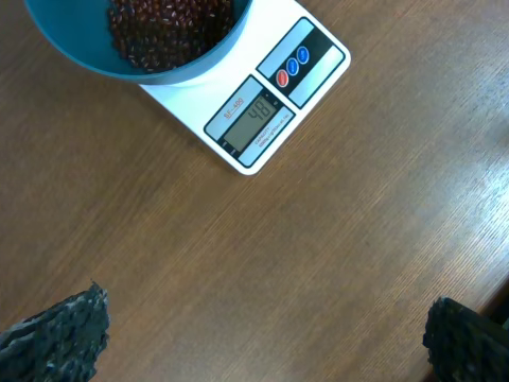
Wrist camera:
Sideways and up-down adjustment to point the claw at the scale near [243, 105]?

Left: 2.7 cm / up: 0.4 cm

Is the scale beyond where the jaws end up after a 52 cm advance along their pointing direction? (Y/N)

N

